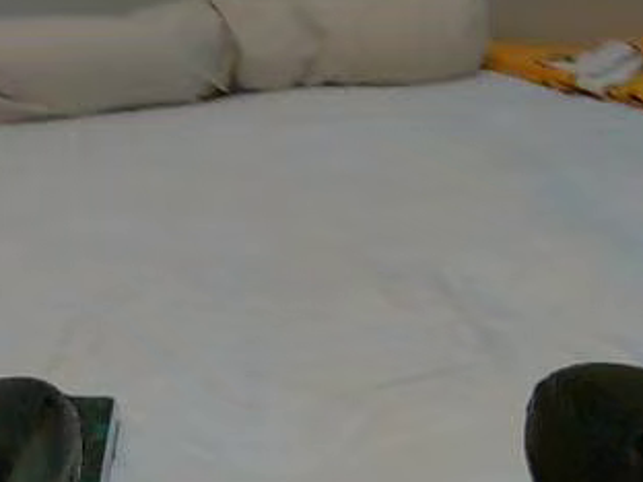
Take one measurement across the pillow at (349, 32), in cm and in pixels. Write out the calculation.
True span ≈ 32.8 cm
Edges: (236, 39), (487, 24)
Span in the image = √((487 - 236)² + (39 - 24)²) = 251 px
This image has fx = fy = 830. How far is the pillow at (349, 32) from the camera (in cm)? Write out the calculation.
Depth = focal length × true span / span in the image = 830 × 32.8 / 251 = 108.5 cm
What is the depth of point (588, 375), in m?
0.094
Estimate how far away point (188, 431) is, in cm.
40.0
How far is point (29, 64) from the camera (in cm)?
100.1
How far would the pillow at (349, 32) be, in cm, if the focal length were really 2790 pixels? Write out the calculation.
Depth = focal length × true span / span in the image = 2790 × 32.8 / 251 = 364.6 cm
